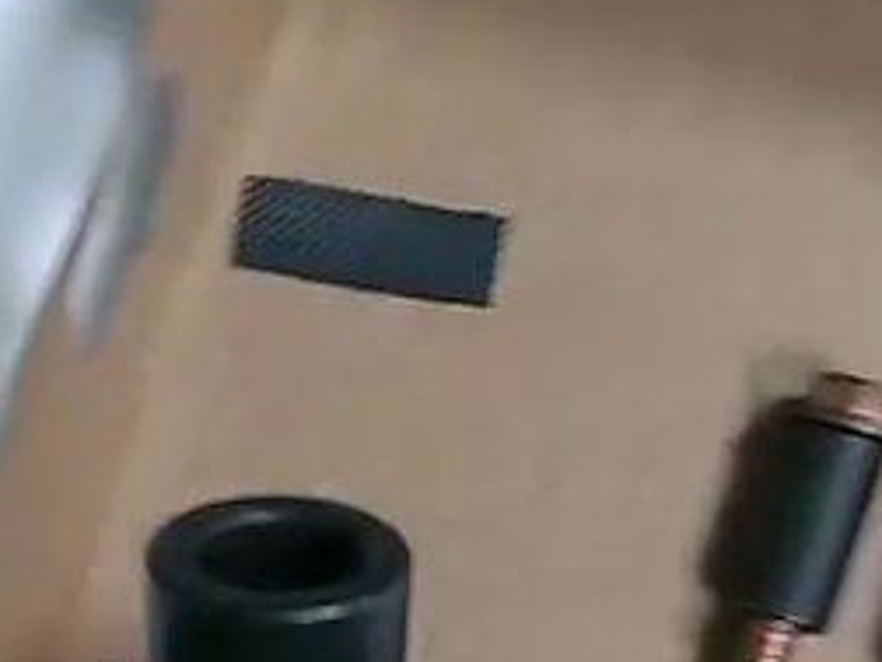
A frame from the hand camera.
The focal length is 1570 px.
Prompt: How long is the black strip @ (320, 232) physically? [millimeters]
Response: The true length of the black strip @ (320, 232), not its pixel size, is 47 millimeters.

